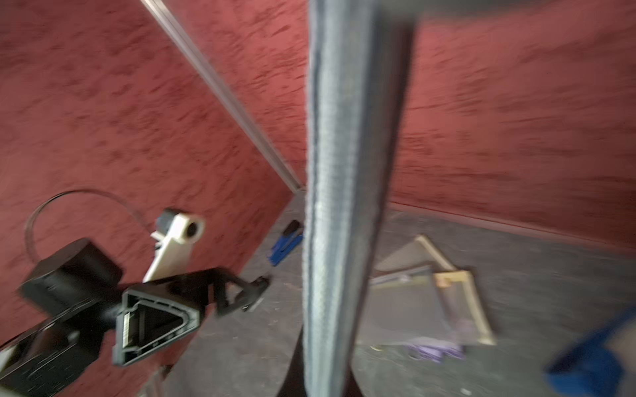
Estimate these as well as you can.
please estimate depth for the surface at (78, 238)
54.5 centimeters.

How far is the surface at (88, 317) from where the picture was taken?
27.6 centimeters.

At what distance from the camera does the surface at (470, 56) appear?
28.6 centimeters.

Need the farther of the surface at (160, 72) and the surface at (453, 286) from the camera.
The surface at (160, 72).

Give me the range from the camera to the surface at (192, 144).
68.9 centimeters.

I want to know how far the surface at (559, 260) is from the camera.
37.8 centimeters.

